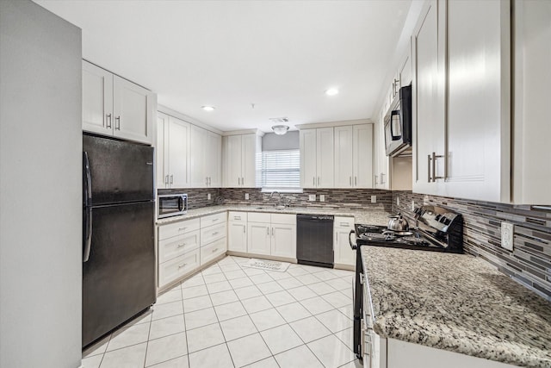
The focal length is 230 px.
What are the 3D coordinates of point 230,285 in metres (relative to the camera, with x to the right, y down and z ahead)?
(-0.57, 1.29, 2.96)

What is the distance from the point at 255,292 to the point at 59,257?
1.90 m

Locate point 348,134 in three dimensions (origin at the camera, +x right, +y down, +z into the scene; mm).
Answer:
(1203, -826, 3850)

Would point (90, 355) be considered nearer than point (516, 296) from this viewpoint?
No

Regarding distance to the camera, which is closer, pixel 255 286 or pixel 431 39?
pixel 431 39

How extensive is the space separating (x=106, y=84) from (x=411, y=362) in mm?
2791

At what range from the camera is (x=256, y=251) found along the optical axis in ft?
13.1

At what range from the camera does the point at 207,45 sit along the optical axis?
5.72 ft

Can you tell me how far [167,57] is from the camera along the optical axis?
6.30 feet

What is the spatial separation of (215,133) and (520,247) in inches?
167

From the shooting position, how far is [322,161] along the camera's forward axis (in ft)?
13.1

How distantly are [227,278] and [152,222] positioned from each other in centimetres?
132

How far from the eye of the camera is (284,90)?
2598 mm

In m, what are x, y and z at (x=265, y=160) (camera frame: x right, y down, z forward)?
(-0.20, -0.47, 4.67)

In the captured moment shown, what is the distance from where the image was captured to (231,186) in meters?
4.54

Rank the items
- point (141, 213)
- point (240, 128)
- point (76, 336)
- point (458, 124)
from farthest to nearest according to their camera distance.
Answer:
point (240, 128) > point (141, 213) > point (76, 336) > point (458, 124)

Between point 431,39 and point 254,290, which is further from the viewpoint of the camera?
point 254,290

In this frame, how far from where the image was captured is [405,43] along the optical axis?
1.66m

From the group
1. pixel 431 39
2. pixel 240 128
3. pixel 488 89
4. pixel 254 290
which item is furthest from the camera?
pixel 240 128

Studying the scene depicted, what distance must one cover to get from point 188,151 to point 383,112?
281cm

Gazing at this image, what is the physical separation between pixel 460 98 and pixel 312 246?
312 centimetres

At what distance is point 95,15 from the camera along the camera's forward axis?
1.44 metres

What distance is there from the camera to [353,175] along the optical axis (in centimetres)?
382
